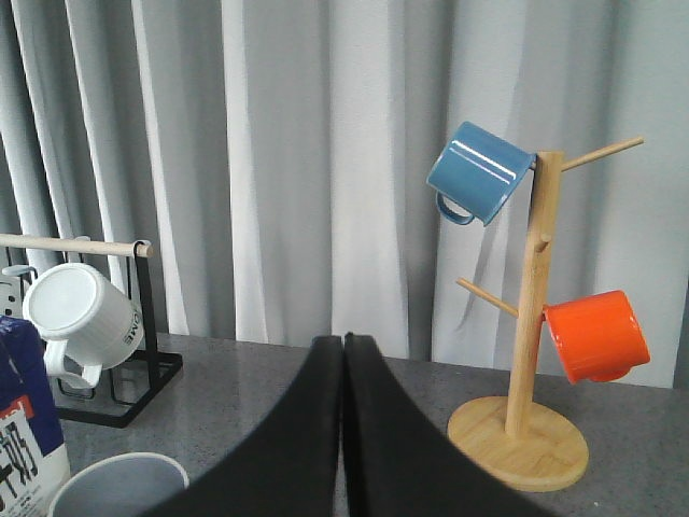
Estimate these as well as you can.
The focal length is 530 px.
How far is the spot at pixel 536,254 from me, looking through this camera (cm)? 46.3 centimeters.
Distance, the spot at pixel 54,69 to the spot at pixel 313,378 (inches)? Roughly 28.5 inches.
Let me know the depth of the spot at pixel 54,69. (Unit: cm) Maybe 67.7 centimeters.
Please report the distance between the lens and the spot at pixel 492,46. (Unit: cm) Somewhere near 54.9 centimeters.
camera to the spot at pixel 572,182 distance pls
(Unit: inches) It's 23.8 inches away.
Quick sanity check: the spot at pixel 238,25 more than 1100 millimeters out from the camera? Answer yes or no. No.
